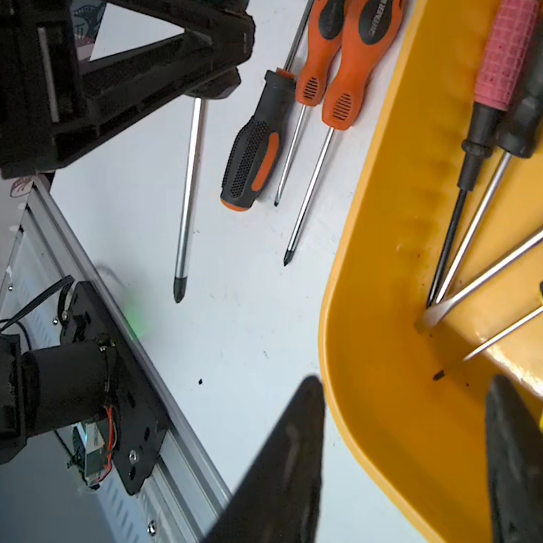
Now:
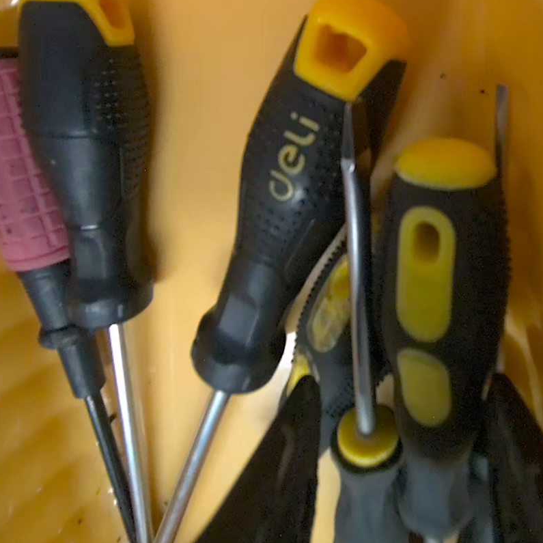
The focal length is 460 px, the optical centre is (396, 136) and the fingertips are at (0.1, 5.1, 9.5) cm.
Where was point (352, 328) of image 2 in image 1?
out of view
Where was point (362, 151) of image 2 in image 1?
out of view
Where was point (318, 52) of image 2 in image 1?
out of view
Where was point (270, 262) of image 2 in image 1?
out of view
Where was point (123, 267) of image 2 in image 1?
[534, 128]
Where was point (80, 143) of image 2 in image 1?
out of view
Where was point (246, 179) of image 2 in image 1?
out of view
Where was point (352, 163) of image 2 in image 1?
out of view
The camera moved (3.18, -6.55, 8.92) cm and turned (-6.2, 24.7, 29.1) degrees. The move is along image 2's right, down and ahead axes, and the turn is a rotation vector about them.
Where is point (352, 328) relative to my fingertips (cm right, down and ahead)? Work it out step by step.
In image 1: out of view, so can't triangulate
Depth by eye: about 8.5 cm
Right of the camera: about -0.8 cm
Down from the camera: about 3.3 cm
From the fingertips = (right, down, depth) - fingertips = (-0.8, 3.3, 8.5) - (0.1, 5.1, 9.5) = (-0.9, -1.8, -1.0) cm
If I closed now, would that point be between the fingertips? no
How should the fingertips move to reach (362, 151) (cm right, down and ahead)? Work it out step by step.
In image 1: out of view, so can't triangulate
Depth by eye: about 9.0 cm
Right of the camera = (x - centre x) * depth / focal length = (362 - 396) * 9.0 / 460 = -0.7 cm
Down from the camera = (y - centre y) * depth / focal length = (151 - 136) * 9.0 / 460 = 0.3 cm
From the fingertips = (right, down, depth) - fingertips = (-0.7, 0.3, 9.0) - (0.1, 5.1, 9.5) = (-0.8, -4.8, -0.5) cm
If I closed now, would that point be between the fingertips? no
